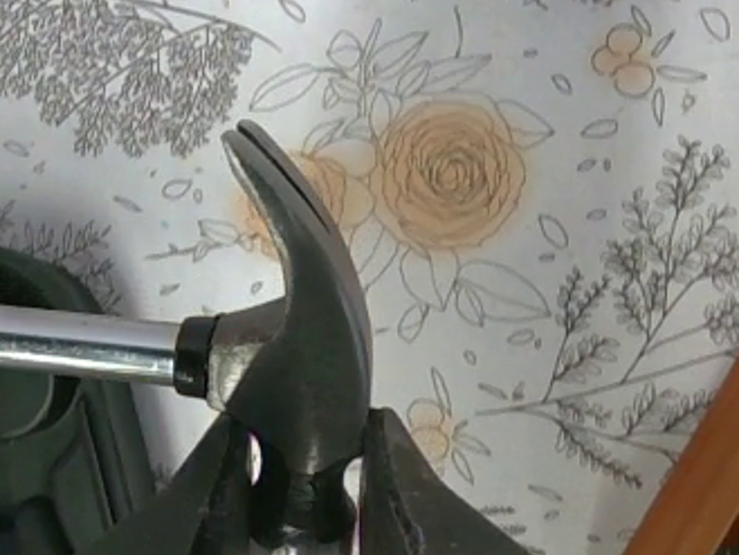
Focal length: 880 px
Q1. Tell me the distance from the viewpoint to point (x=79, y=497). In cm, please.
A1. Somewhere near 22.0 centimetres.

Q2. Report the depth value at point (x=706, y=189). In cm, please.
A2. I'd say 22.5 centimetres.

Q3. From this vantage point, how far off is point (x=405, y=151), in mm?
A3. I'd estimate 233 millimetres.

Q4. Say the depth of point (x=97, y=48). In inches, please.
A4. The camera is 9.5 inches from point (x=97, y=48).

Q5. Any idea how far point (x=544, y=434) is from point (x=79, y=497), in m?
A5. Around 0.123 metres, point to point.

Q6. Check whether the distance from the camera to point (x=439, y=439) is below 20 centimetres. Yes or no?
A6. No.

